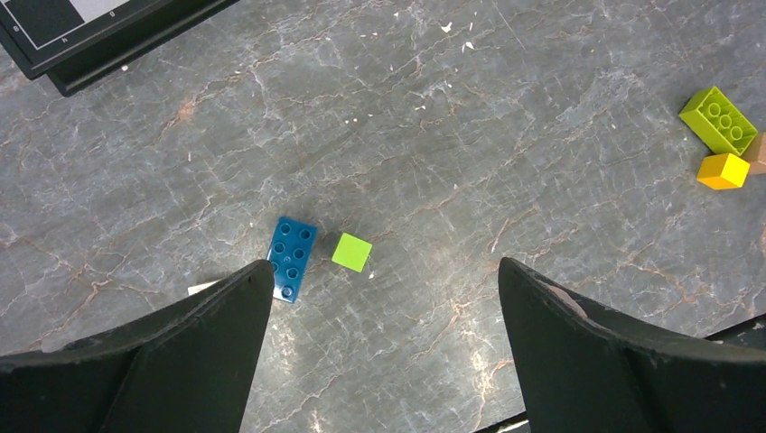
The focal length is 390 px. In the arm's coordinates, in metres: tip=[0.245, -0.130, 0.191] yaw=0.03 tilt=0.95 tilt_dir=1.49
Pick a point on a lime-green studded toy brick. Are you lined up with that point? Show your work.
Lime-green studded toy brick: at (352, 250)
Going straight down, the gripper lands at: (357, 254)
Gap right in the picture ≈ -0.004 m
Gap up in the picture ≈ 0.003 m
Picture right, in the arm's axes = (cos(yaw), sin(yaw)) = (cos(0.03), sin(0.03)) = (1.000, 0.030)
Picture up, in the arm's axes = (-sin(yaw), cos(yaw)) = (-0.030, 1.000)
Move = gap right * picture right + gap up * picture up = -0.004 * (1.000, 0.030) + 0.003 * (-0.030, 1.000) = (-0.004, 0.003) m
Goal = tip + move = (0.245, -0.130) + (-0.004, 0.003) = (0.241, -0.127) m
Distance to move = sqrt((-0.004)^2 + 0.003^2) = 0.005 m
Lined up (within 0.02 m)? 0.005 < 0.02, so yes
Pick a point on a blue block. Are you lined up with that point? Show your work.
Blue block: at (294, 238)
Going straight down, the gripper lands at: (357, 254)
Gap right in the picture ≈ -0.050 m
Gap up in the picture ≈ 0.012 m
Picture right, in the arm's axes = (cos(yaw), sin(yaw)) = (cos(0.03), sin(0.03)) = (1.000, 0.030)
Picture up, in the arm's axes = (-sin(yaw), cos(yaw)) = (-0.030, 1.000)
Move = gap right * picture right + gap up * picture up = -0.050 * (1.000, 0.030) + 0.012 * (-0.030, 1.000) = (-0.050, 0.011) m
Goal = tip + move = (0.245, -0.130) + (-0.050, 0.011) = (0.195, -0.119) m
Distance to move = sqrt((-0.050)^2 + 0.011^2) = 0.051 m
Lined up (within 0.02 m)? 0.051 >= 0.02, so no
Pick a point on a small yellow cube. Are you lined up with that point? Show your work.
Small yellow cube: at (724, 167)
Going straight down, the gripper lands at: (357, 254)
Gap right in the picture ≈ 0.340 m
Gap up in the picture ≈ 0.075 m
Picture right, in the arm's axes = (cos(yaw), sin(yaw)) = (cos(0.03), sin(0.03)) = (1.000, 0.030)
Picture up, in the arm's axes = (-sin(yaw), cos(yaw)) = (-0.030, 1.000)
Move = gap right * picture right + gap up * picture up = 0.340 * (1.000, 0.030) + 0.075 * (-0.030, 1.000) = (0.338, 0.085) m
Goal = tip + move = (0.245, -0.130) + (0.338, 0.085) = (0.583, -0.045) m
Distance to move = sqrt(0.338^2 + 0.085^2) = 0.349 m
Lined up (within 0.02 m)? 0.349 >= 0.02, so no
